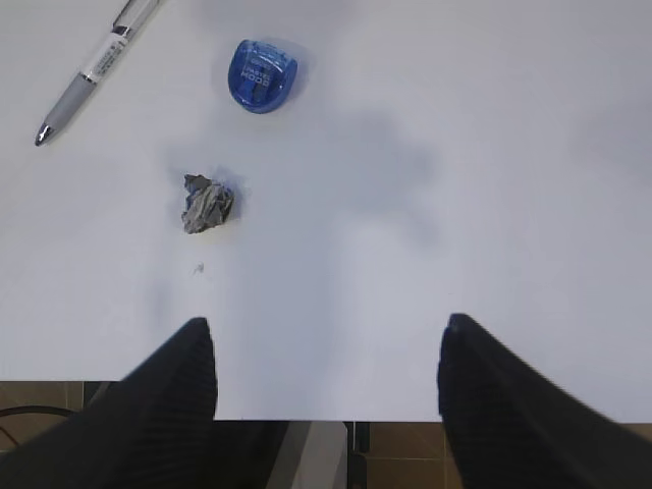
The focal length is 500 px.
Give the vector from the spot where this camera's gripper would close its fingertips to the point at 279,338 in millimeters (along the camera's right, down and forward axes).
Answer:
(-29, 46, 194)

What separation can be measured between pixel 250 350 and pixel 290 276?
5.4 centimetres

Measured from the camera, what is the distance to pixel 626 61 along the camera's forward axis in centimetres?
29.4

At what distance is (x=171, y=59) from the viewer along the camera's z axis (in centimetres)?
32.1

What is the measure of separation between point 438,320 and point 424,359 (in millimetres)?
25

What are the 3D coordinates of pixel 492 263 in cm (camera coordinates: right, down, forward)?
(9.9, 2.3, 30.2)

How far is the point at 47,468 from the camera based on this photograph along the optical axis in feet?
0.210

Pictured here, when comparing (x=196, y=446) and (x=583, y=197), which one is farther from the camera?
(x=583, y=197)

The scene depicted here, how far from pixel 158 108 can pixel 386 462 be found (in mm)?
1004

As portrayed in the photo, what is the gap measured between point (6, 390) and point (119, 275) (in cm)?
108.0

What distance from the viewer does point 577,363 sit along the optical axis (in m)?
0.298

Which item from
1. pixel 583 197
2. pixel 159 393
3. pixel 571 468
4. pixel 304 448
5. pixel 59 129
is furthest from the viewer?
pixel 304 448

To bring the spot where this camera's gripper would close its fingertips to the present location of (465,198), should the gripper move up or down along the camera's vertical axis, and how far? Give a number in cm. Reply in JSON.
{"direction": "up", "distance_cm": 4.2}

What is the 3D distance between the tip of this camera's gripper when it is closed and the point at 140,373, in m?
0.045

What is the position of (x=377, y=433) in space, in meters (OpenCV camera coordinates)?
(0.108, 0.453, 1.096)

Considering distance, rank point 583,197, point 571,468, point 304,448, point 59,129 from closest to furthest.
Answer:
point 571,468 → point 583,197 → point 59,129 → point 304,448

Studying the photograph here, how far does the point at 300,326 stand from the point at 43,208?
18.5cm

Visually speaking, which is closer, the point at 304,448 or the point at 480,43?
the point at 480,43

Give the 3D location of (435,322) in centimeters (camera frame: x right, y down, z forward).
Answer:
(6.6, 5.9, 30.6)

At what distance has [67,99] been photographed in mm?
318

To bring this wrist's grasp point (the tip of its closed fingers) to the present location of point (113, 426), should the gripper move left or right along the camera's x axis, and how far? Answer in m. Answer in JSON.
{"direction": "left", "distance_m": 0.031}

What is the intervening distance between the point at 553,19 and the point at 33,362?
39.0 cm

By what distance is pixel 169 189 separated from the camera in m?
0.322

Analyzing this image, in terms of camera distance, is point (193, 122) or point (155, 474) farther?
point (193, 122)

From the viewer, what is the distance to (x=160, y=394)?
0.280 feet

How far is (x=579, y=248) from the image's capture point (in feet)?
0.975

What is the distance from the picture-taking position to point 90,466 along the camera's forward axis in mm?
65
